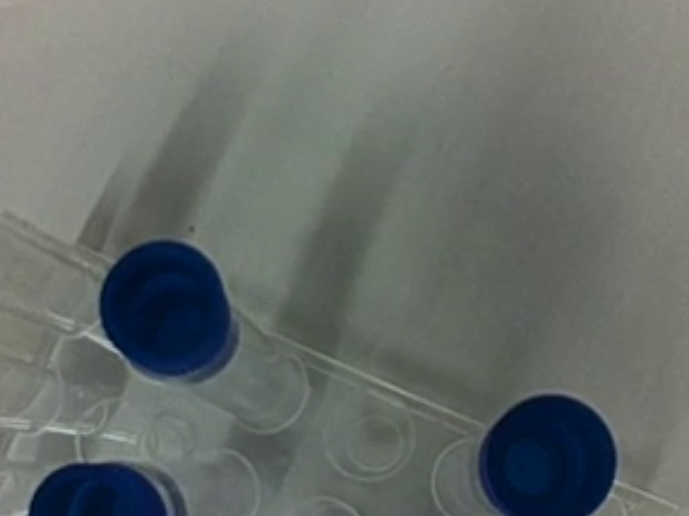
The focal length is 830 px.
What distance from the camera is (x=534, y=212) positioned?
171 mm

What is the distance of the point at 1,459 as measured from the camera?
16.3cm

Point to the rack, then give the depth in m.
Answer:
(361,442), 0.159 m

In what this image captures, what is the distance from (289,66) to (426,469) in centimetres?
9.3

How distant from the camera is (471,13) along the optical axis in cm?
18.4

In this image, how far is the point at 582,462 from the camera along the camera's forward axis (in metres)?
0.07

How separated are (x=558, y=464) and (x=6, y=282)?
5.49 inches

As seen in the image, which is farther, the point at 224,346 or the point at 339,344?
the point at 339,344

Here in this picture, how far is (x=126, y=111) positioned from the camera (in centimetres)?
18.3

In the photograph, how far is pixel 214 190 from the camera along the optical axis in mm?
176

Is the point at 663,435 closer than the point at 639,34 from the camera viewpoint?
Yes

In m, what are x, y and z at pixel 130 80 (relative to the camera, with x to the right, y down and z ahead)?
(-0.050, -0.042, 0.185)

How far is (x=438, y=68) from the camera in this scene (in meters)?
0.18

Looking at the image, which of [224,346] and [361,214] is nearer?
[224,346]

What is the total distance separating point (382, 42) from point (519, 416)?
126 millimetres

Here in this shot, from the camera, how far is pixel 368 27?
185 mm

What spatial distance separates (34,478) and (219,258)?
6.1cm

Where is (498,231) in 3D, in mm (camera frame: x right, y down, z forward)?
(32, -6, 170)
